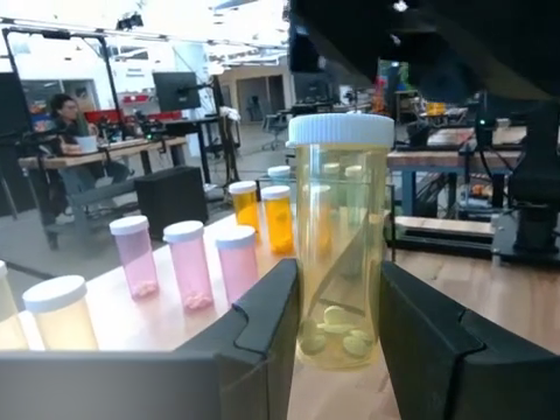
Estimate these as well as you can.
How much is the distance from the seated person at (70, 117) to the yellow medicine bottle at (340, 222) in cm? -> about 394 centimetres
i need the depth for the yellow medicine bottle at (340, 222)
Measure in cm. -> about 9 centimetres
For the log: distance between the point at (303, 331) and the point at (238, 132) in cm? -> about 548 centimetres
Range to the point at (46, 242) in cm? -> about 376 centimetres
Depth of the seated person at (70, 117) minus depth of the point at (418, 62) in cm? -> about 328 centimetres
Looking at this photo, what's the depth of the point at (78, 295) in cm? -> about 19 centimetres
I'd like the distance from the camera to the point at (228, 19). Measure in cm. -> about 523 centimetres
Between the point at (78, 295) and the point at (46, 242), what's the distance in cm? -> about 416 centimetres
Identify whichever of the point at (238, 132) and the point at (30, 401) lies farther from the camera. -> the point at (238, 132)
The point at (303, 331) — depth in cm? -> about 10 centimetres
